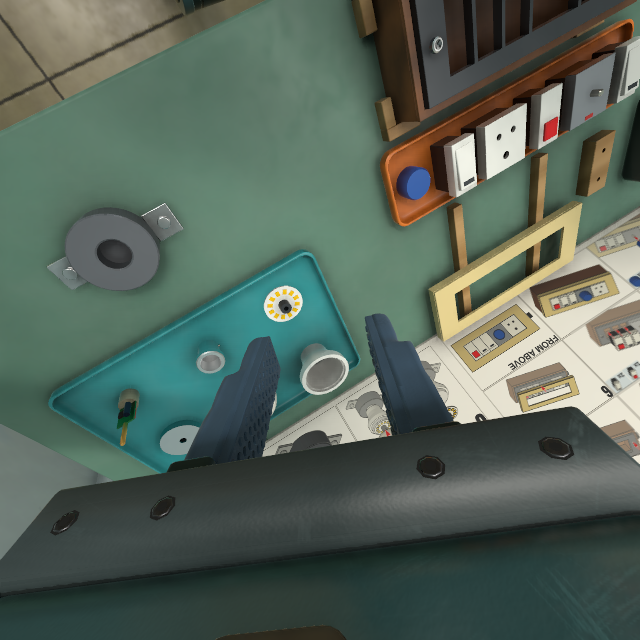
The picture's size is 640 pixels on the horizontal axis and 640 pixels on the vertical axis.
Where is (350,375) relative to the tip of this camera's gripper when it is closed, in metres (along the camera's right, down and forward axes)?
(0.042, 0.066, 0.283)

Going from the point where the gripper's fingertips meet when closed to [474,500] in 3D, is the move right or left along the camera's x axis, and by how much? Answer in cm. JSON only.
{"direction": "right", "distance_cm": 2.3}

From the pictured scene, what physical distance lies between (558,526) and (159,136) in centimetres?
28.8

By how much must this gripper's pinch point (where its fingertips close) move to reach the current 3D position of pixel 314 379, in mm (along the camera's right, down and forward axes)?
(-7, 59, 220)

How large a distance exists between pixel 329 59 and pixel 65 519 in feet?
1.010

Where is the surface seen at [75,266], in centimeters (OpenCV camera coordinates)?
(-17.9, -3.9, 22.9)

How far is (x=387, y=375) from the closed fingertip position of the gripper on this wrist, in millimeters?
55

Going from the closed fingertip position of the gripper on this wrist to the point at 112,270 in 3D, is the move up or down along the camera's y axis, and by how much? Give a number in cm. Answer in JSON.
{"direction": "up", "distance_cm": 4.9}

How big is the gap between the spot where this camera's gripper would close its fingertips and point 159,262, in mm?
192

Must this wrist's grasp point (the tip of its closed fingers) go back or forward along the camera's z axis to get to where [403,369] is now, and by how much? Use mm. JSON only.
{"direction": "back", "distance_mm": 51}

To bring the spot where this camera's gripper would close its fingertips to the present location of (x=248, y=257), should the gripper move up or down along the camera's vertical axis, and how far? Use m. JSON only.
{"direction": "up", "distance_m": 0.071}

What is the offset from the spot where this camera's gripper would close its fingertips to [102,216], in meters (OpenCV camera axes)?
(-0.154, -0.084, 0.068)

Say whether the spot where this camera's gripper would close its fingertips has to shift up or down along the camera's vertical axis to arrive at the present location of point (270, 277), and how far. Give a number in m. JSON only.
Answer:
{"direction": "up", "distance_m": 0.054}

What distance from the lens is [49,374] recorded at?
0.282m

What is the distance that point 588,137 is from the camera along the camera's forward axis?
1.257 feet

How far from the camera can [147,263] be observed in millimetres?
247

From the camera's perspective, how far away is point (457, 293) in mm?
433

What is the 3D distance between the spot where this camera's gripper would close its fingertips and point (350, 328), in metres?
0.242

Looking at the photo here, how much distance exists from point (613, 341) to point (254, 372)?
0.516 m

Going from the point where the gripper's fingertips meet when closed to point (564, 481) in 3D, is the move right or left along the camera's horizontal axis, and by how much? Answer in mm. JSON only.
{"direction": "right", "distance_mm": 37}
